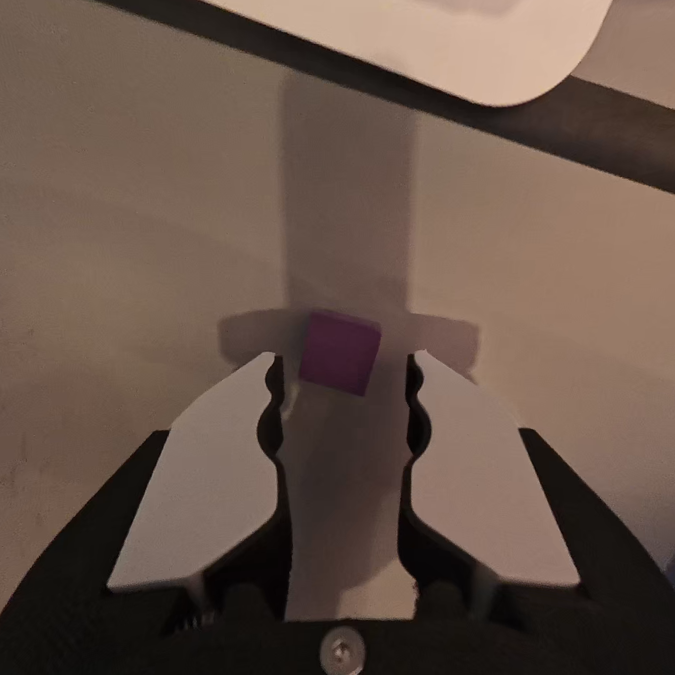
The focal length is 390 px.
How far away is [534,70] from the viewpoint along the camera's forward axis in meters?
0.140

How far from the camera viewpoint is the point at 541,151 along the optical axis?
14.7 centimetres

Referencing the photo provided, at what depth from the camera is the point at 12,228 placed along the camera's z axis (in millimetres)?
173

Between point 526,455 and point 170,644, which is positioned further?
point 526,455

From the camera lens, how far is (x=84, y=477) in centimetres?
18.6

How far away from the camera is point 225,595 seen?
6.2cm

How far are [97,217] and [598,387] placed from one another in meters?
0.213

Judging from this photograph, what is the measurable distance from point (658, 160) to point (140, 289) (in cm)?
20.1

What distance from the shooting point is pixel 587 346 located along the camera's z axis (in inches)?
6.02

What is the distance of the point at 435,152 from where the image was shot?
15.1 centimetres

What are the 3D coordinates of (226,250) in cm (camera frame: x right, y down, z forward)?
(-4.4, -3.4, 16.4)

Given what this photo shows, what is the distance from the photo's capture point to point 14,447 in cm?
18.8

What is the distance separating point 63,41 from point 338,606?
261 millimetres

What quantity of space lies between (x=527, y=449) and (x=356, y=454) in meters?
0.096

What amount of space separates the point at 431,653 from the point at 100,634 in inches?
1.81

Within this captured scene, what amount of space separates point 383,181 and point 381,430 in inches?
3.90

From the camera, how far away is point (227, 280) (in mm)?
166

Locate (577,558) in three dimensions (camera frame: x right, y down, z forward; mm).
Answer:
(40, 37, 61)

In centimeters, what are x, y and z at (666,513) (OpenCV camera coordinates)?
(14.1, 7.6, 15.7)
